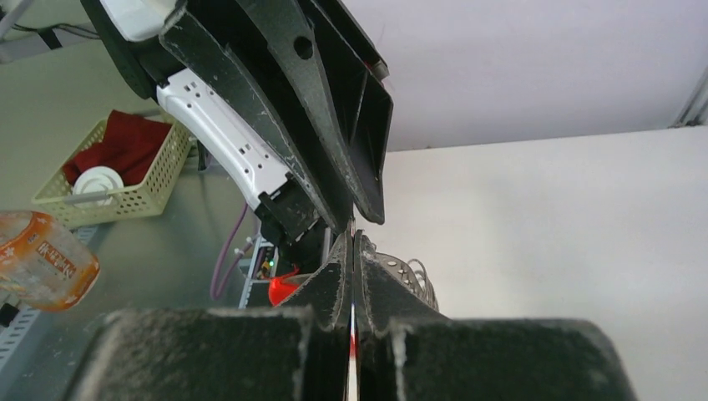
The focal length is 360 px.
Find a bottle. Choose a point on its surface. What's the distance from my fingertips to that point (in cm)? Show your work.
Where the fingertips would meet: at (353, 241), depth ≈ 14.9 cm
Bottle: at (50, 269), depth ≈ 51.5 cm
Ahead = object depth − fingertip depth = 51.5 − 14.9 = 36.6 cm
Right of the fingertips ≈ -44.2 cm
Down from the fingertips ≈ 8.3 cm
Total distance = √(ahead² + right² + down²) = √(36.6² + (-44.2)² + 8.3²) = 58.0 cm
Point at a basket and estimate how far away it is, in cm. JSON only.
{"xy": [139, 200], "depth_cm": 65.4}
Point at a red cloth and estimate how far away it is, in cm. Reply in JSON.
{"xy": [126, 150], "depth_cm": 76.7}
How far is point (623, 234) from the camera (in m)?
0.54
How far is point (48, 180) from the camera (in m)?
0.66
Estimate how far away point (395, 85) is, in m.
0.71
